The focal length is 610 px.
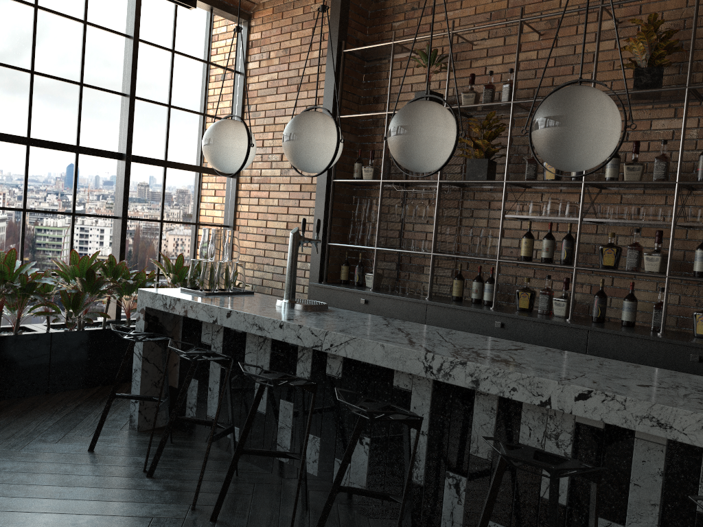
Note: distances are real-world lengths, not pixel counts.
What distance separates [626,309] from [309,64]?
3485 mm

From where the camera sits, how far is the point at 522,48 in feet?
15.5

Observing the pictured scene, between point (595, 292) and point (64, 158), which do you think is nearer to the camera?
point (595, 292)

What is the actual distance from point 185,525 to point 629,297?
9.84 ft

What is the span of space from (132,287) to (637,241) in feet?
12.6

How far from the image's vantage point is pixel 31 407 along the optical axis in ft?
13.6

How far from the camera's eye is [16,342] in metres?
4.28

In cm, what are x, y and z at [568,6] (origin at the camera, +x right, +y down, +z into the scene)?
(160, -190, 450)

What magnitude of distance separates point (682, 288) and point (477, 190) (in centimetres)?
168

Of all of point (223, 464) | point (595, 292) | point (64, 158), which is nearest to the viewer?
point (223, 464)

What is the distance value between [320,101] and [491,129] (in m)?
1.69

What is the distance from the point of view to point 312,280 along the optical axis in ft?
18.2

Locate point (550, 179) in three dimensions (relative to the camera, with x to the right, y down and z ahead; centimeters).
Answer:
(141, -60, 431)

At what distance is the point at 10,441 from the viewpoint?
3.52 m

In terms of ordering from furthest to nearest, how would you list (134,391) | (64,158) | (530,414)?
1. (64,158)
2. (134,391)
3. (530,414)

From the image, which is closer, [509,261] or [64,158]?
[509,261]

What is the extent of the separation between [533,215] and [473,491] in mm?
2320

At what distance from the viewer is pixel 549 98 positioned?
2.40m

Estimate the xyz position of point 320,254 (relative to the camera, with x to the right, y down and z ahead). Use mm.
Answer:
(-282, -84, 5492)

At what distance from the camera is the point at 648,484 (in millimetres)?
2113

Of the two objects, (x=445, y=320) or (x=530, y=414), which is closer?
(x=530, y=414)

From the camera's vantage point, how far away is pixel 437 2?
17.1 feet

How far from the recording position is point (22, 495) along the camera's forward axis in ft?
9.43
